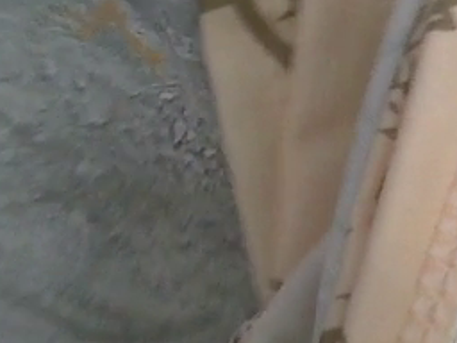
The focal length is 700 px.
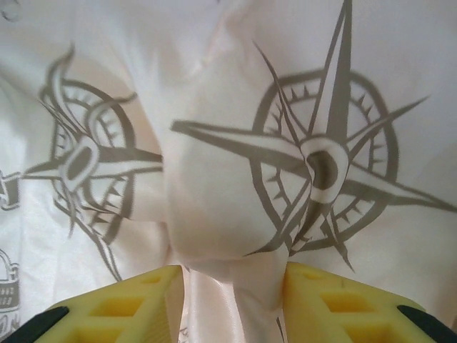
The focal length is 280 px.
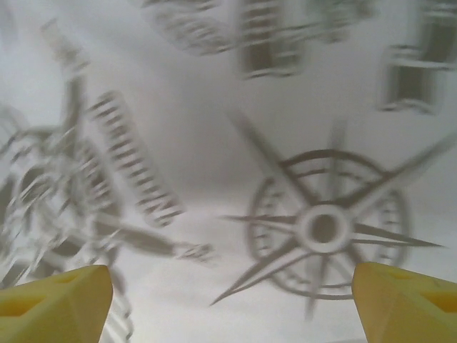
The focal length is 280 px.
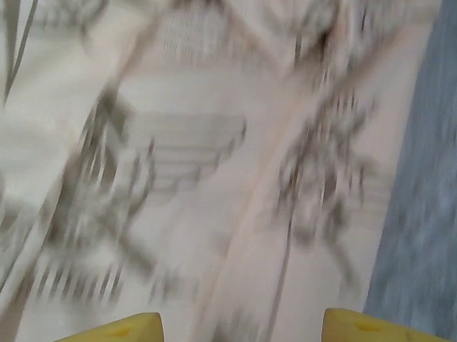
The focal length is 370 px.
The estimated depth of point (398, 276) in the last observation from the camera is 0.217 metres.
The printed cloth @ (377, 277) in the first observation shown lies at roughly 0.077 metres from the camera.
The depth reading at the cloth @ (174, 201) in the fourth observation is 0.184 metres.
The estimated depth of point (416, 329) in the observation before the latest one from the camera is 0.064 metres.
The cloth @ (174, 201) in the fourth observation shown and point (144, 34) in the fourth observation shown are 0.095 metres apart.
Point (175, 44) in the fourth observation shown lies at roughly 0.210 metres from the camera.
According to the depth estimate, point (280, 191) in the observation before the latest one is 0.127 metres from the camera.
